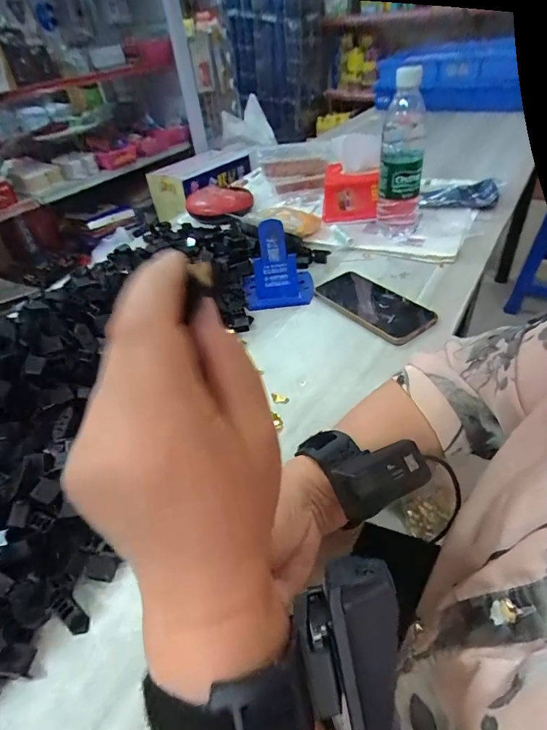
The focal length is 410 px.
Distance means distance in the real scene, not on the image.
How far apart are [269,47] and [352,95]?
766 mm

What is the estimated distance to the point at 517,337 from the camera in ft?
0.974

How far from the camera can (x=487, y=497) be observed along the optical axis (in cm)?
28.3

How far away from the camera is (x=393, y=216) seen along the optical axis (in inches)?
26.96

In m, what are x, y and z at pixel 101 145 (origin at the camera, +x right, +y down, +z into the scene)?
(-0.842, -1.072, 2.017)

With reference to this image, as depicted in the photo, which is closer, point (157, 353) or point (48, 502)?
point (157, 353)

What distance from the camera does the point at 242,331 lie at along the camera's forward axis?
53.1cm

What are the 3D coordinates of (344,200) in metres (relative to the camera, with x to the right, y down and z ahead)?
(0.119, -0.276, 0.693)

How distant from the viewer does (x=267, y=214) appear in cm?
65.9

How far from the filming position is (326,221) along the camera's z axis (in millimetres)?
709

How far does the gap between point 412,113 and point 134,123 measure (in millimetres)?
1923

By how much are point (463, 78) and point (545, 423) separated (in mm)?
1197

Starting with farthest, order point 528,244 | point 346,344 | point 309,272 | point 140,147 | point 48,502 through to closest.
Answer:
point 140,147 → point 528,244 → point 309,272 → point 346,344 → point 48,502

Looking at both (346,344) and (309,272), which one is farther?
(309,272)

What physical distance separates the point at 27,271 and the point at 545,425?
2047 millimetres

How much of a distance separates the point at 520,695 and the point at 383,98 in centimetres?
140.9

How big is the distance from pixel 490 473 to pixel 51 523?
1.071 feet

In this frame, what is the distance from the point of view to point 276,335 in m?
0.521

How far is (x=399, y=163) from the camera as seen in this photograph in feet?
1.938

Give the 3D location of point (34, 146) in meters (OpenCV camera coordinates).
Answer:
(-1.090, -0.994, 1.877)

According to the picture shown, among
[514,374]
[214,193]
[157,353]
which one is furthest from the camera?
[214,193]

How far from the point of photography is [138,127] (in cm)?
203.9

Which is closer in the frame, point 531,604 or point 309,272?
point 531,604
